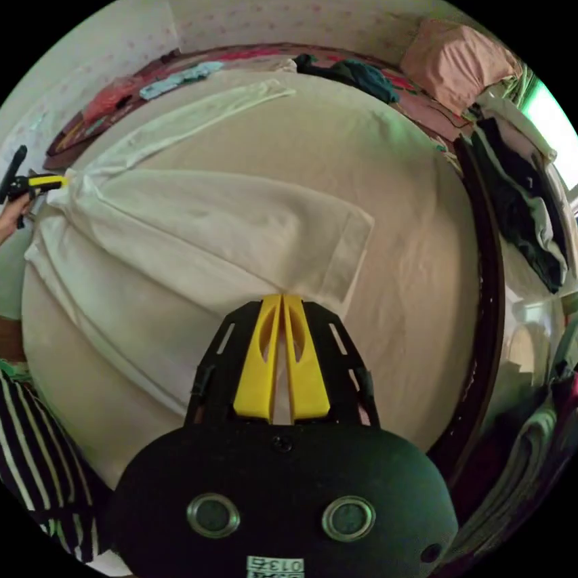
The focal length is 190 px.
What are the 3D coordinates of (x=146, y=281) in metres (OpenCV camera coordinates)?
(-0.152, -0.010, 0.169)

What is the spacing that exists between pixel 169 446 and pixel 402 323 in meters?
0.206

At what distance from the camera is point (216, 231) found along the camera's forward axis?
0.183 m

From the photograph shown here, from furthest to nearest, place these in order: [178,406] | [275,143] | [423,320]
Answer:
[275,143]
[423,320]
[178,406]

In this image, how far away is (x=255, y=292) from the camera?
0.172m

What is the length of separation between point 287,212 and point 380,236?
0.106 meters

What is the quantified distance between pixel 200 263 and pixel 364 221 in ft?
0.589

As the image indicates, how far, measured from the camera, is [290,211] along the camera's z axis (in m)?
0.194

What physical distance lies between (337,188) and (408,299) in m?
0.150

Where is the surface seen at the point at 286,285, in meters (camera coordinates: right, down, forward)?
(-0.002, -0.003, 0.177)

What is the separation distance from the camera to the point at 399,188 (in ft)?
0.713

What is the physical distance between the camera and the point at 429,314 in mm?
178

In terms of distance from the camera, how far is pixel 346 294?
176mm

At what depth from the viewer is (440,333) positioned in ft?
0.569

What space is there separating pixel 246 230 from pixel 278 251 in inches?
1.60

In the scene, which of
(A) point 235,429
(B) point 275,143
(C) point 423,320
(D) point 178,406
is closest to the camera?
(A) point 235,429

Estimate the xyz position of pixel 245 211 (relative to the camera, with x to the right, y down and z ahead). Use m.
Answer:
(-0.046, -0.084, 0.192)

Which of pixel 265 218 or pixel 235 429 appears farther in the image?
pixel 265 218

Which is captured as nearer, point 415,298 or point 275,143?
point 415,298

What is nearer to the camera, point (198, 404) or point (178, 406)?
point (198, 404)

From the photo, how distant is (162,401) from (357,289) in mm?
226

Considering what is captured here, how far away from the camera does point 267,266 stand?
0.180 meters

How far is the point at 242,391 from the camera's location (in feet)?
0.204
